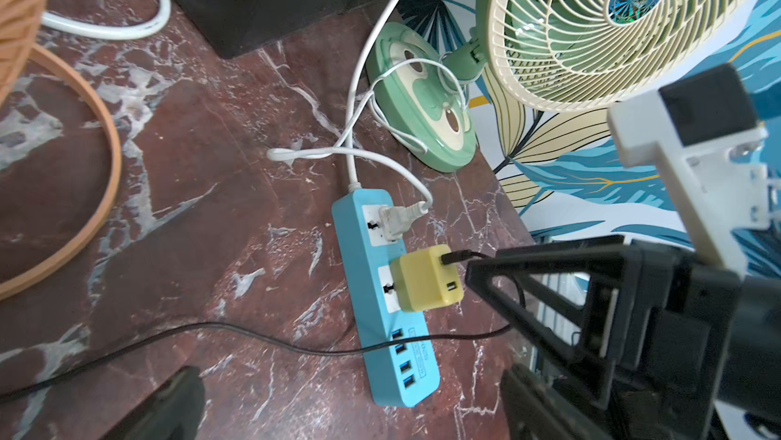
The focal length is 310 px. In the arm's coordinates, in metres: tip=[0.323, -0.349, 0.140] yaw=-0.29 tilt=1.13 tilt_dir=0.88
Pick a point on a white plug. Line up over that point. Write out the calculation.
White plug: at (396, 218)
Going straight down, the gripper lands at: (215, 382)
Gap right in the image ~ 0.110 m
Gap up in the image ~ 0.114 m
Image right, in the arm's axes = (cos(yaw), sin(yaw)) = (cos(-0.29), sin(-0.29)) = (0.958, -0.286)
Image up, in the arm's axes = (-sin(yaw), cos(yaw)) = (0.286, 0.958)
Move = gap right * image right + gap up * image up = 0.110 * (0.958, -0.286) + 0.114 * (0.286, 0.958) = (0.138, 0.078) m
Goal = tip + move = (0.323, -0.349) + (0.138, 0.078) = (0.461, -0.271) m
Length of the move = sqrt(0.138**2 + 0.078**2) = 0.159 m
Lined up to begin with (within 0.02 m)? 0.159 >= 0.02, so no
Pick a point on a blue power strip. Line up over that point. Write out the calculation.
Blue power strip: at (403, 368)
Going straight down, the gripper lands at: (215, 382)
Gap right in the image ~ 0.130 m
Gap up in the image ~ 0.009 m
Image right, in the arm's axes = (cos(yaw), sin(yaw)) = (cos(-0.29), sin(-0.29)) = (0.958, -0.286)
Image up, in the arm's axes = (-sin(yaw), cos(yaw)) = (0.286, 0.958)
Move = gap right * image right + gap up * image up = 0.130 * (0.958, -0.286) + 0.009 * (0.286, 0.958) = (0.127, -0.029) m
Goal = tip + move = (0.323, -0.349) + (0.127, -0.029) = (0.450, -0.378) m
Length of the move = sqrt(0.127**2 + (-0.029)**2) = 0.130 m
Lined up to begin with (within 0.02 m)? 0.130 >= 0.02, so no
